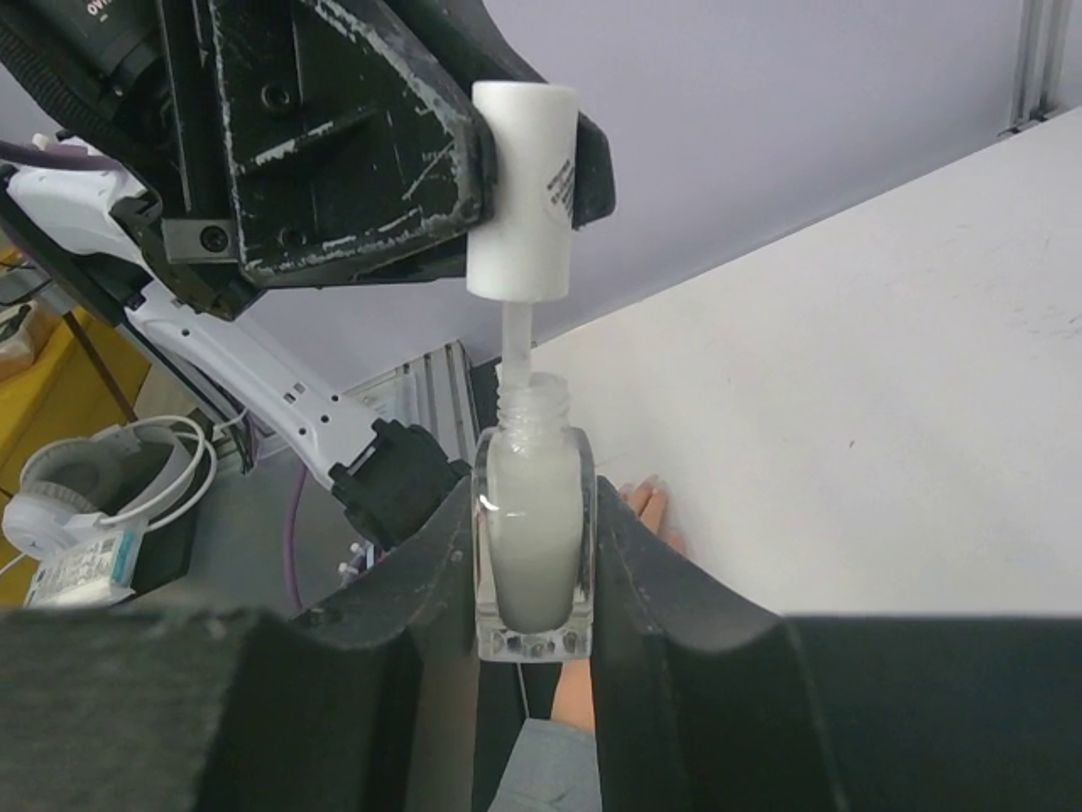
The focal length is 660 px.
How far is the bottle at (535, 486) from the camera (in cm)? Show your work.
Physical span ≈ 5.1 cm
Opposite edges: (535, 374), (535, 660)
Apparent span = 660 − 374 = 286 px
Depth = focal length × physical span / apparent span = 660 × 5.1 / 286 = 11.8 cm
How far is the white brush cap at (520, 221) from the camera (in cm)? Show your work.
Physical span ≈ 3.1 cm
Opposite edges: (517, 302), (526, 84)
Apparent span = √((526 − 517)² + (302 − 84)²) = 218 px
Depth = focal length × physical span / apparent span = 660 × 3.1 / 218 = 9.4 cm
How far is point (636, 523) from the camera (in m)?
0.11
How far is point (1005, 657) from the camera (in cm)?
3.2
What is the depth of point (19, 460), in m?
2.28
